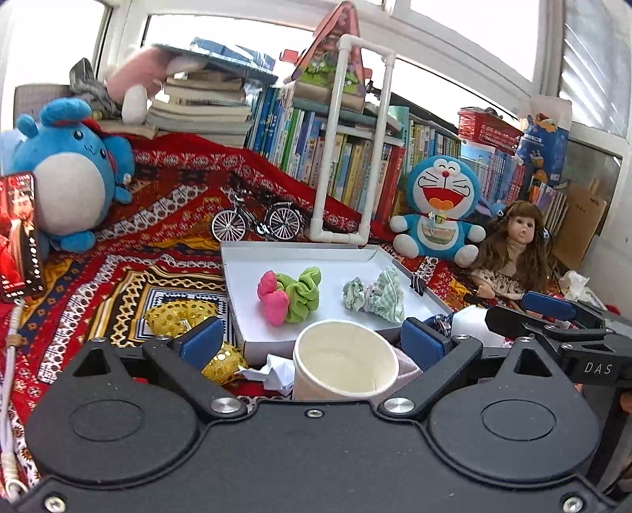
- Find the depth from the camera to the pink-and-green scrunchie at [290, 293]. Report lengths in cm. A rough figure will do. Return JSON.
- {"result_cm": 34}
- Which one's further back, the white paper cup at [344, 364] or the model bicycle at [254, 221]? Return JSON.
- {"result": "model bicycle"}
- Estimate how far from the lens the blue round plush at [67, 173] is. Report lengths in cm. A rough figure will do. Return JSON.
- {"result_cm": 30}
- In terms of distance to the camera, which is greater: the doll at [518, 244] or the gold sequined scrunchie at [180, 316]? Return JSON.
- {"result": "doll"}
